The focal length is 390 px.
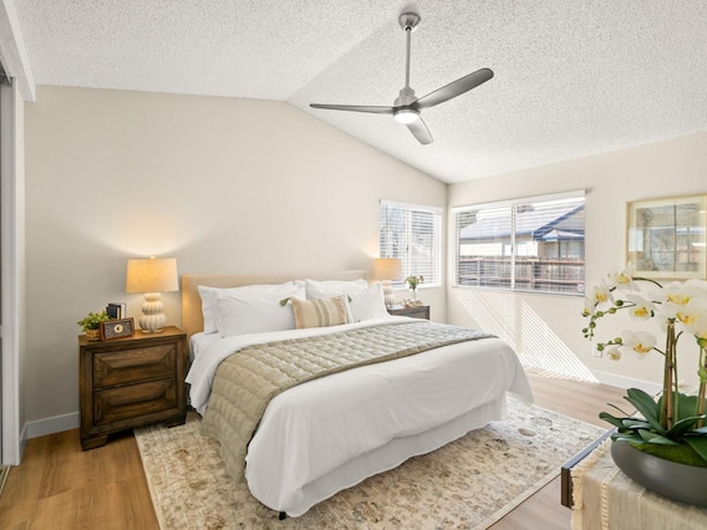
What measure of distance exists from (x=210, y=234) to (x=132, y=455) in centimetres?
193

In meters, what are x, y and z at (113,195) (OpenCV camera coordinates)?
(-1.99, -0.57, 3.27)

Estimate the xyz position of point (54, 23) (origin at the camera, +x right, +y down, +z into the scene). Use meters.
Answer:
(-1.73, -1.40, 2.29)

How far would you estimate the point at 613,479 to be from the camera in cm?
105

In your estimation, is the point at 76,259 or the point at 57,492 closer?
the point at 57,492

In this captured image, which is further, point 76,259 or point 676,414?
point 76,259

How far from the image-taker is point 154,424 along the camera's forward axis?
313 centimetres

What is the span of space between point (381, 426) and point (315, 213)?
282 centimetres

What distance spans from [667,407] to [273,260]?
359 cm

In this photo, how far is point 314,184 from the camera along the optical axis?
4.43 meters

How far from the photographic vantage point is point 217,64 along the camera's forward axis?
9.95 ft

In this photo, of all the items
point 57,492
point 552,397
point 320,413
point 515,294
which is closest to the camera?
point 320,413

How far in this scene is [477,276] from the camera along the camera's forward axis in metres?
5.36

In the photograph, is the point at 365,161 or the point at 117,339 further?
the point at 365,161

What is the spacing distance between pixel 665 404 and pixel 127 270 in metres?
3.45

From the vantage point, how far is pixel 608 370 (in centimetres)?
398

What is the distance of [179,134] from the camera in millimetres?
3574

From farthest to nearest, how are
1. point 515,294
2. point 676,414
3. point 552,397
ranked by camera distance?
point 515,294
point 552,397
point 676,414

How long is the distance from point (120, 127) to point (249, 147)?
1.12 m

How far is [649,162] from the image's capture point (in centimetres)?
366

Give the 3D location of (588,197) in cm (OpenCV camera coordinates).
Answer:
(254, -73, 411)

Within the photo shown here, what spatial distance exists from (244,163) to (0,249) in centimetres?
206

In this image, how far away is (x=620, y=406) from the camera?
11.1ft
